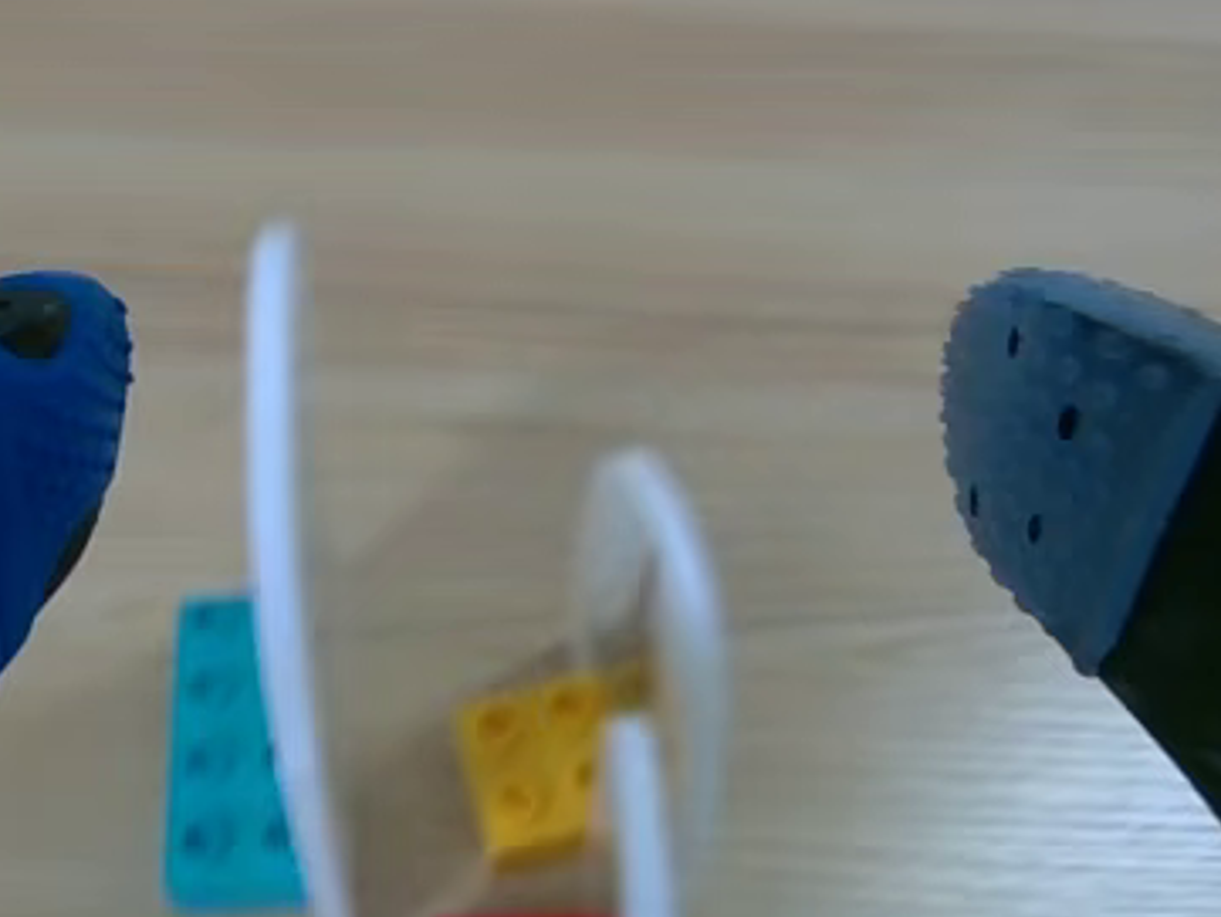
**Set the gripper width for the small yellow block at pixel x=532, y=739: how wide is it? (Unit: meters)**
About 0.025 meters, judging by the image.

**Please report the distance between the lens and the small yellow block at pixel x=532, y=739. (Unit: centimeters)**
Estimated at 27.4 centimeters.

